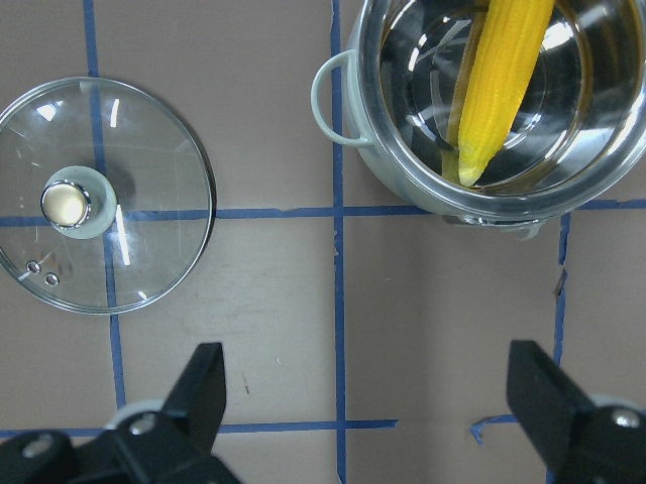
Input: Camera-wise, the spot at (371, 228) or the spot at (458, 19), which is closer?
Output: the spot at (458, 19)
Input: Camera-wise, the spot at (576, 444) or the spot at (338, 337), which is closer?
Output: the spot at (576, 444)
Input: camera to the spot at (157, 188) distance pls
Output: 48.0 cm
Input: Could you estimate how far the spot at (257, 37) is from the camera?
Output: 46.2 cm
Input: Give the depth of the spot at (169, 148) relative to the camera.
Output: 47.4 cm
Input: Report the point-to-point distance between the spot at (169, 148) and the spot at (157, 188).
Output: 4.1 cm
